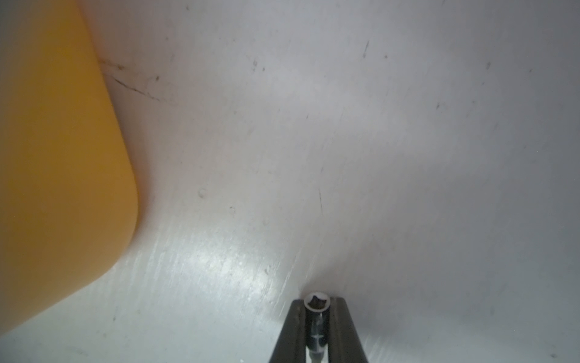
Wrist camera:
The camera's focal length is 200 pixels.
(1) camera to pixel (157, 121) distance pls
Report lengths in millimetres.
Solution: 94
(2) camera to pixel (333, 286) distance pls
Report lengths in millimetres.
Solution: 94
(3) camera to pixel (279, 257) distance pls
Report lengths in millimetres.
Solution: 96
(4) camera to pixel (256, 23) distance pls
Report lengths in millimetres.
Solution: 87
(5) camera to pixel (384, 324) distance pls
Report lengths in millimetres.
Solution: 94
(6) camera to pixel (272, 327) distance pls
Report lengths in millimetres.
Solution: 100
